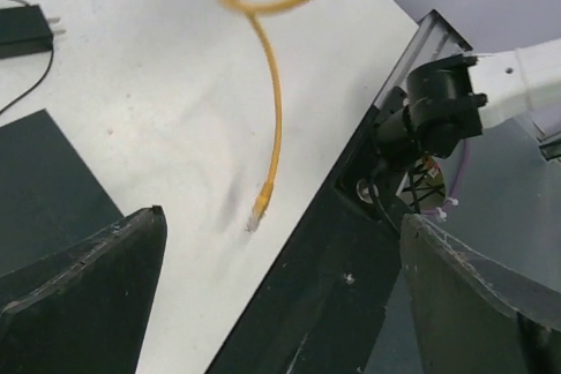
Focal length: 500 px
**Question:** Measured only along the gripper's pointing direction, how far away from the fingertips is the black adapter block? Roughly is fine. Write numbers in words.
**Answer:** twenty-six centimetres

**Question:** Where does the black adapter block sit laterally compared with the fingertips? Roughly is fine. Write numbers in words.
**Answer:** left by twenty-three centimetres

